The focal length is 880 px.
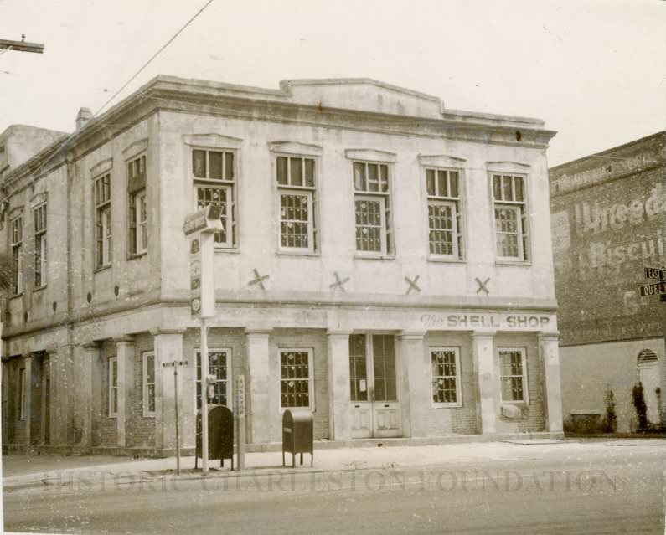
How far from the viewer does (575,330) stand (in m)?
24.3

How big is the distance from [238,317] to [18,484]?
5833 millimetres

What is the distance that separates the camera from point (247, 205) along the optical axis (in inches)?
646

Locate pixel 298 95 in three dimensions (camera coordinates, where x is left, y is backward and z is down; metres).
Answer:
(0.62, -15.99, -3.12)

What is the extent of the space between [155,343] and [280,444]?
3073 mm

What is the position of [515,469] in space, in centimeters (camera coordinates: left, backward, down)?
(-262, -1261, 289)

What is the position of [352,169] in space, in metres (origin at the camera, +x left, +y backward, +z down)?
(-0.39, -17.88, -1.99)

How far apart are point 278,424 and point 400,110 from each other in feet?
21.2

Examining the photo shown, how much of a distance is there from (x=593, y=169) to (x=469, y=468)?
9980mm

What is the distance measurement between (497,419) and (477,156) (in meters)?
5.65

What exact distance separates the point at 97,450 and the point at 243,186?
19.0 feet

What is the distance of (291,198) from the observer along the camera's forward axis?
17.3 m

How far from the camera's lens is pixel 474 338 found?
18.7 metres

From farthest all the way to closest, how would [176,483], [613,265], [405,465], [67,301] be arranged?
[613,265], [67,301], [405,465], [176,483]

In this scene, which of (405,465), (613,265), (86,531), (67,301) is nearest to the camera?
(86,531)

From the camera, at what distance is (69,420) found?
17375mm

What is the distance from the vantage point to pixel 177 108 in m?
15.8

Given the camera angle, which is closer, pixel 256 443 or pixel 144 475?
pixel 144 475

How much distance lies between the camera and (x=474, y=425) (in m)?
18.7

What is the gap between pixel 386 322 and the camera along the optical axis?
1783 centimetres

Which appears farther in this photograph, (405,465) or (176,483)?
(405,465)

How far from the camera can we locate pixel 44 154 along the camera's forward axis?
14.5 m

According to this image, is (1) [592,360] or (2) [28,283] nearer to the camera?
(2) [28,283]
